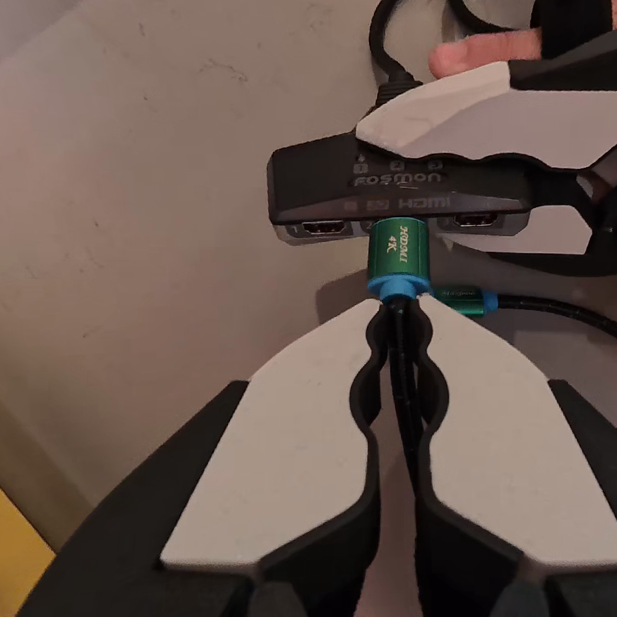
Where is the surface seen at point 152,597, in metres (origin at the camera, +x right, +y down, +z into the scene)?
(-0.018, 0.036, 0.062)

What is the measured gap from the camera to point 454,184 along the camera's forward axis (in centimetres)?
15.7

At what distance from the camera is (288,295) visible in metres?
0.258

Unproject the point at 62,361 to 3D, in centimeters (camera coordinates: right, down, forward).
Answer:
(-12.0, 3.0, 27.8)

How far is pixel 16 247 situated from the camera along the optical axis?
0.997 ft

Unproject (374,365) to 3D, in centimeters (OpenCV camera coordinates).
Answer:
(1.5, 1.2, 9.9)

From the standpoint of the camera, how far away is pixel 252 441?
83 millimetres

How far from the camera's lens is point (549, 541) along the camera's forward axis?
5.7cm

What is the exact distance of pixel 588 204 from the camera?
0.167m

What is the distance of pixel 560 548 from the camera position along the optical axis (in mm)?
56

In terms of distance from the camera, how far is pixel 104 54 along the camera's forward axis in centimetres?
32.8

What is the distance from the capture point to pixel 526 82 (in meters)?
0.134
